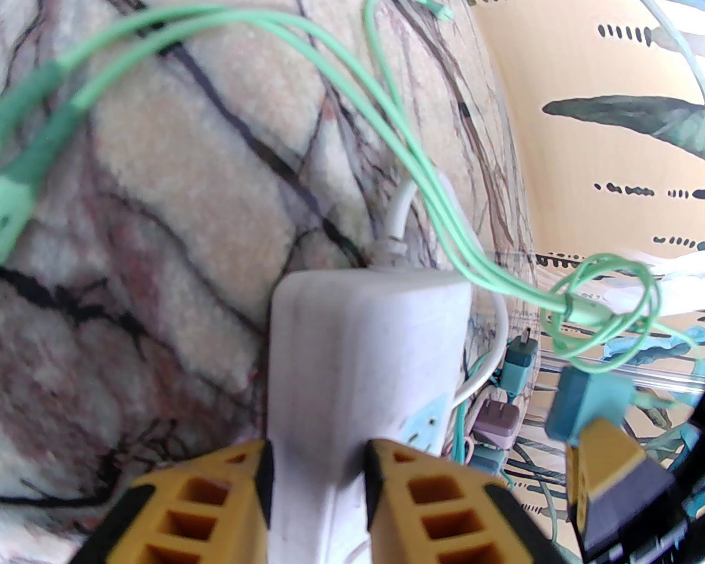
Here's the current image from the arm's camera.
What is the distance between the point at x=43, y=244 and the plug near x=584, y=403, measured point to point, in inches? 8.4 inches
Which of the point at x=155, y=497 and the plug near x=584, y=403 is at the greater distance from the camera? The plug near x=584, y=403
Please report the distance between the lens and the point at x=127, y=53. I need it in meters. 0.054 meters
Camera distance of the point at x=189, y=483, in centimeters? 6.5 centimeters
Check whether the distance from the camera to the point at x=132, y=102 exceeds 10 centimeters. Nope
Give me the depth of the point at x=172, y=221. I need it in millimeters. 72 millimeters
